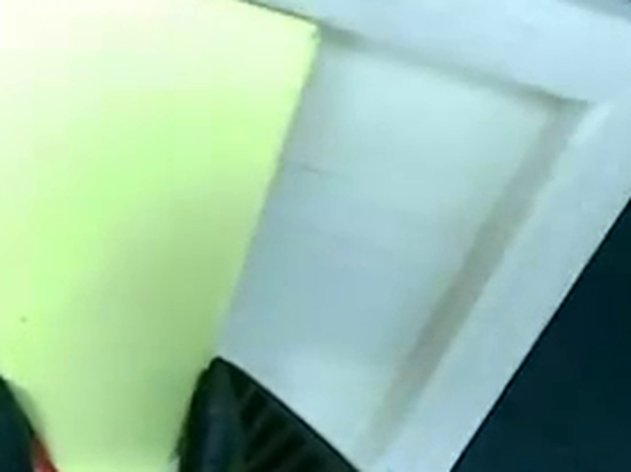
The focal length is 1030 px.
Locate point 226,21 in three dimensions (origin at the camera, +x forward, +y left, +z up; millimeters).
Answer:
(106, 9, 22)

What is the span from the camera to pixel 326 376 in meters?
0.146

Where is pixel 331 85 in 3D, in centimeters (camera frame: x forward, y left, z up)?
(12.1, -0.2, 1.7)

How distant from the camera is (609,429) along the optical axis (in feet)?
0.495

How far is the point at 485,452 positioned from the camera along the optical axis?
0.497ft

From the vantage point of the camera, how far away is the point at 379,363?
14.5 centimetres

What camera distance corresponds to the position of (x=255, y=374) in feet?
0.473

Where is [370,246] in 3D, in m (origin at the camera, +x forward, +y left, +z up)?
(0.133, -0.007, -0.001)

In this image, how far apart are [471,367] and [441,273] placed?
0.014m

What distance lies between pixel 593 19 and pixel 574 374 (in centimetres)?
5.2

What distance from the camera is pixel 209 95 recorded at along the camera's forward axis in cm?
11.0

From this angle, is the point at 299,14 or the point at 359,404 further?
the point at 359,404

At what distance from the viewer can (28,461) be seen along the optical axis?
0.121 meters

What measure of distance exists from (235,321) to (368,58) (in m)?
0.041

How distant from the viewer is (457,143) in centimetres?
12.6

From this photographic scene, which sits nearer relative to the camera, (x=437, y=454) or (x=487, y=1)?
(x=487, y=1)

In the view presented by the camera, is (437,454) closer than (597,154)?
No

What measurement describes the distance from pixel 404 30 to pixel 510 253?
0.110ft

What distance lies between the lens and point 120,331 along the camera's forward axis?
124 mm

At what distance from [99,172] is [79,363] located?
1.05 inches

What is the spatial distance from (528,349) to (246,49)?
0.059m
